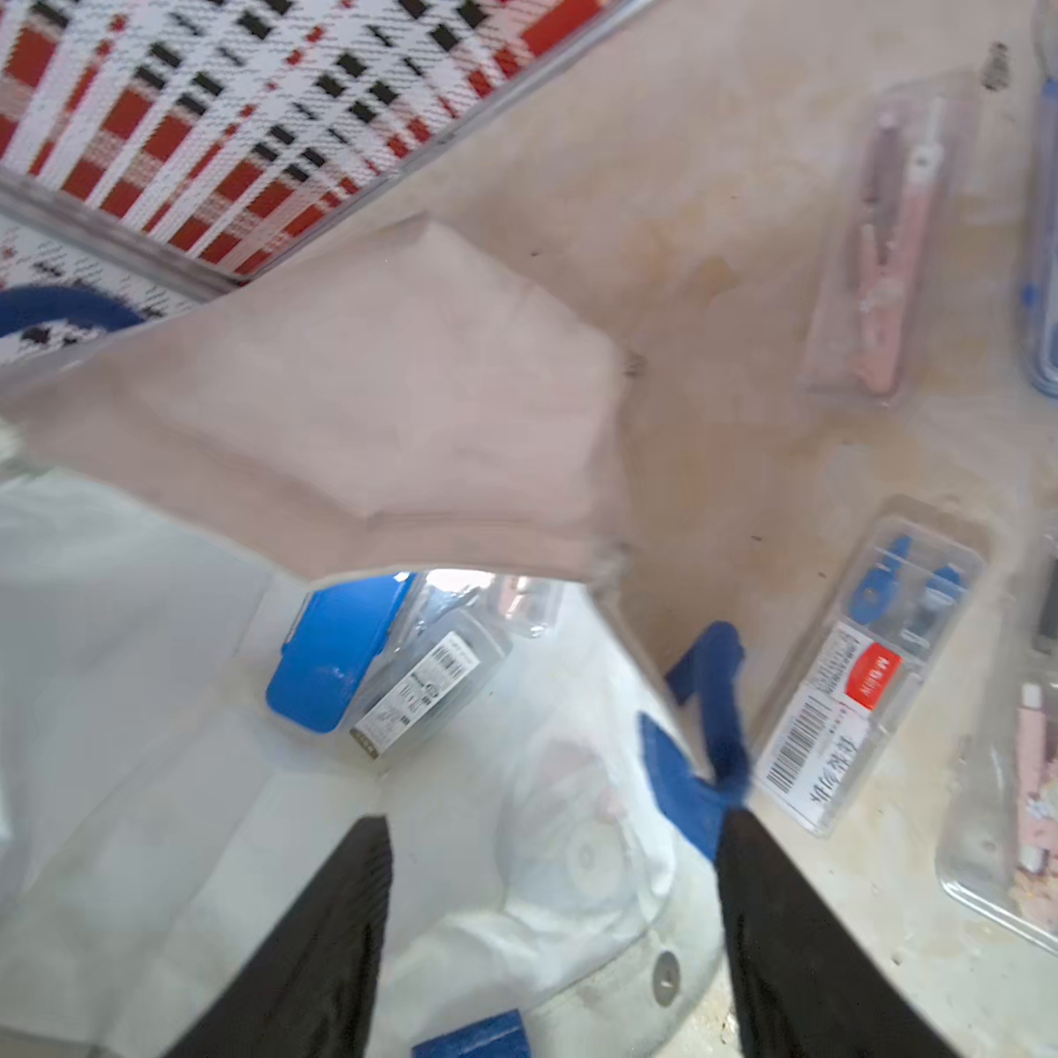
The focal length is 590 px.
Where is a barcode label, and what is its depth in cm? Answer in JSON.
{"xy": [444, 666], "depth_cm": 34.6}
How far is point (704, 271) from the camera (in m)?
0.338
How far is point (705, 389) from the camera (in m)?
0.324
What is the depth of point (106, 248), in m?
0.676
